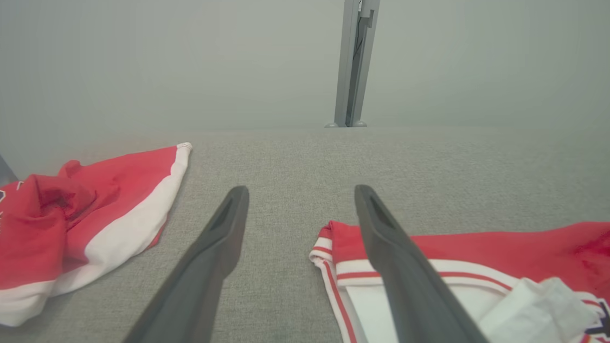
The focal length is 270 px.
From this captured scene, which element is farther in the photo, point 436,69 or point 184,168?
point 436,69

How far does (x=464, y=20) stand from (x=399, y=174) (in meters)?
0.502

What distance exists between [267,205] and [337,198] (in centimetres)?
6.9

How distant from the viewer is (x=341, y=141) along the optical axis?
1.233 feet

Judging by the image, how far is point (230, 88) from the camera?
25.44 inches

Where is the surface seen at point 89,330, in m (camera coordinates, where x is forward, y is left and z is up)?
(0.165, 0.140, -0.104)

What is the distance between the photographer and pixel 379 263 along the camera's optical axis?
0.081 m

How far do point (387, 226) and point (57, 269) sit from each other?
0.224 m

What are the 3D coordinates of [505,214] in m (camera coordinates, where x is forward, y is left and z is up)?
(0.244, -0.188, -0.040)

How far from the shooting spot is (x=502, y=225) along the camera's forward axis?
23.4 cm

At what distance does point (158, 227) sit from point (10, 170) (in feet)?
3.033

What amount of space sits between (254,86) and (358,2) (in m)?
0.291

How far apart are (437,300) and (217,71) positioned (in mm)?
661

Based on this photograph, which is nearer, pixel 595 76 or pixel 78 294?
pixel 78 294

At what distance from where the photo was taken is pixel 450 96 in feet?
2.238

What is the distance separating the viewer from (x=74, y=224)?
0.206 meters

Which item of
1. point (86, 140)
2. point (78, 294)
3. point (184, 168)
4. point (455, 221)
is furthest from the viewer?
point (86, 140)

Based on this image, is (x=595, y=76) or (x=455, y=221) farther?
(x=595, y=76)

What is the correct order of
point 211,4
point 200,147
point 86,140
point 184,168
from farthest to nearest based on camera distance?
point 86,140
point 211,4
point 200,147
point 184,168

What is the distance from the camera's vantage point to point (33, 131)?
0.685 meters

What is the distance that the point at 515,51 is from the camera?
24.20 inches

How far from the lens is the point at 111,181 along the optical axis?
0.273 m

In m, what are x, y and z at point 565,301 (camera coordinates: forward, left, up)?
(0.134, -0.140, -0.070)
